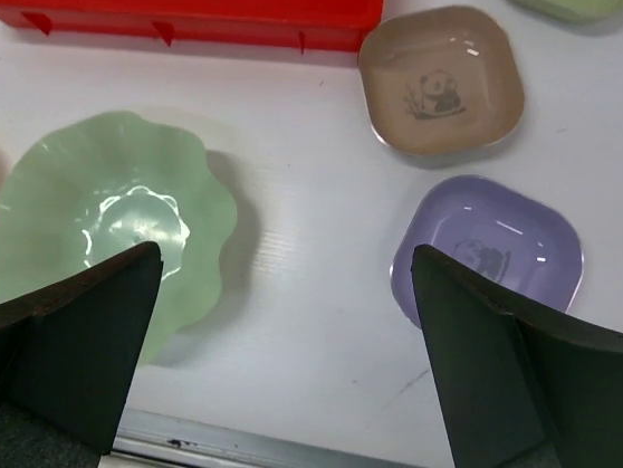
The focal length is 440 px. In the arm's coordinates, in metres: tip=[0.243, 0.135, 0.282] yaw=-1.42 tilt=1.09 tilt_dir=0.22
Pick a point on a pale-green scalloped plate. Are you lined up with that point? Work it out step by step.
Pale-green scalloped plate: pixel (116, 180)
Spot straight below the gripper: (333, 278)
Offset right in the picture ≈ -0.219 m
Offset up in the picture ≈ 0.098 m
Picture right, in the arm's axes = (cos(yaw), sin(yaw)) = (cos(-1.42), sin(-1.42)) = (0.150, -0.989)
Picture up, in the arm's axes = (-sin(yaw), cos(yaw)) = (0.989, 0.150)
Move = offset right × picture right + offset up × picture up = -0.219 × (0.150, -0.989) + 0.098 × (0.989, 0.150) = (0.064, 0.231) m
New position = tip + move = (0.243, 0.135) + (0.064, 0.231) = (0.307, 0.366) m
Distance to move = √(0.064² + 0.231²) = 0.240 m
Lined up (within 0.02 m)? 0.240 ≥ 0.02, so no
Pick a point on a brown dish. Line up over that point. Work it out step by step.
Brown dish: pixel (443, 88)
Spot straight below the gripper: (333, 278)
Offset right in the picture ≈ 0.113 m
Offset up in the picture ≈ 0.186 m
Picture right, in the arm's axes = (cos(yaw), sin(yaw)) = (cos(-1.42), sin(-1.42)) = (0.150, -0.989)
Picture up, in the arm's axes = (-sin(yaw), cos(yaw)) = (0.989, 0.150)
Move = offset right × picture right + offset up × picture up = 0.113 × (0.150, -0.989) + 0.186 × (0.989, 0.150) = (0.201, -0.084) m
New position = tip + move = (0.243, 0.135) + (0.201, -0.084) = (0.444, 0.051) m
Distance to move = √(0.201² + (-0.084)²) = 0.218 m
Lined up before the move (within 0.02 m)? 0.218 ≥ 0.02, so no
